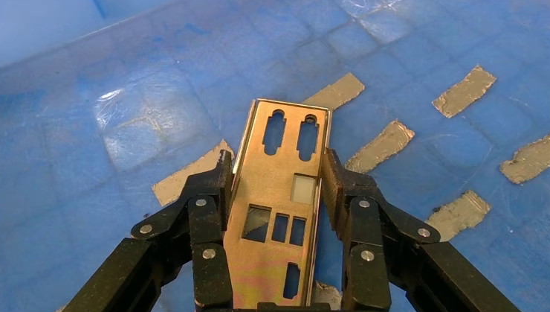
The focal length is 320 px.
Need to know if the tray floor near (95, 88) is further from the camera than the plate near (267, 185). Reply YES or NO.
YES
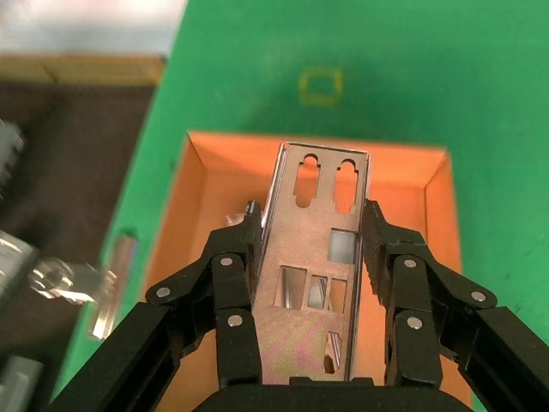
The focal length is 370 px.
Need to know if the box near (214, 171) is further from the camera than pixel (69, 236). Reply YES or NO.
NO
